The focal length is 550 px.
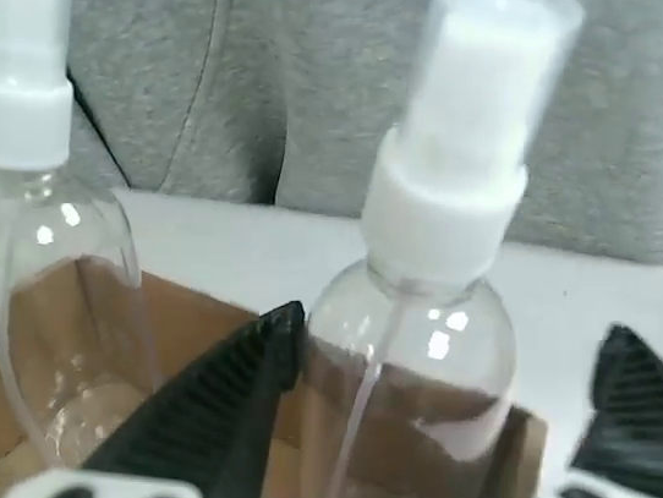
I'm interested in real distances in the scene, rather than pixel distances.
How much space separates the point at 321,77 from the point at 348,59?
18mm

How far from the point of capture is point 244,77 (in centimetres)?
31.1

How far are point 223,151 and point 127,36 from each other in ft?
0.275

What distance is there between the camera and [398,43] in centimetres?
27.6

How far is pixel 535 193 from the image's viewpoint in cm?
31.3

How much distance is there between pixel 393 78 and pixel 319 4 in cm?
5.2

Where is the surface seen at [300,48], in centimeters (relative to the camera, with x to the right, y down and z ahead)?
(-1.6, -10.5, 28.8)

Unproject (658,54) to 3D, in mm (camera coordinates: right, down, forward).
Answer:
(152, -90, 254)

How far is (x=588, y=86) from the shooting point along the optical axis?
27.2 cm

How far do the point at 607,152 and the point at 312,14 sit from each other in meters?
0.170

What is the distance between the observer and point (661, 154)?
285 mm

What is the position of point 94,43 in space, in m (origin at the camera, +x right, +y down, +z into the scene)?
(-0.132, -0.115, 0.310)

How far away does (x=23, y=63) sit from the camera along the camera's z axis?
0.384ft

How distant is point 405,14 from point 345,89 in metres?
0.049

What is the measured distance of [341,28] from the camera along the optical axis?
0.911 ft

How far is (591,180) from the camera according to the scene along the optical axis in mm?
303

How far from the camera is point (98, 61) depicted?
1.041ft
